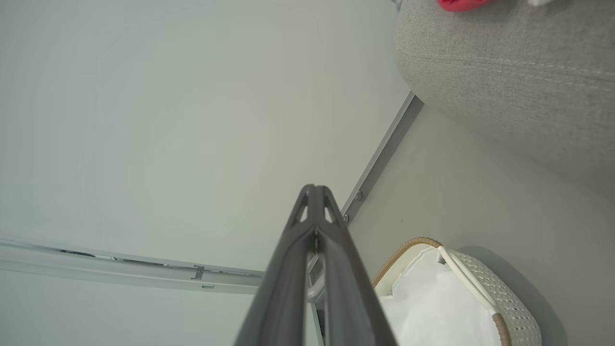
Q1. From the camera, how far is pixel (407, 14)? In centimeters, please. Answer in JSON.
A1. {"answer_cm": 29.0}

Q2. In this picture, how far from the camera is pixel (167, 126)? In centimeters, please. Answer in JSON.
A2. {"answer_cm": 57.5}

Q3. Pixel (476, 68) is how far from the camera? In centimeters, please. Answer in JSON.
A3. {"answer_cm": 20.2}

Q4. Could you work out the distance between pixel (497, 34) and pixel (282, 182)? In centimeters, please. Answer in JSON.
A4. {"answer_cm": 60.4}

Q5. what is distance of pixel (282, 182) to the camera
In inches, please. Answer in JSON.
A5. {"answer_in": 28.4}

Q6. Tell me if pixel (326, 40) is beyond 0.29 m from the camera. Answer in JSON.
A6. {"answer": true}

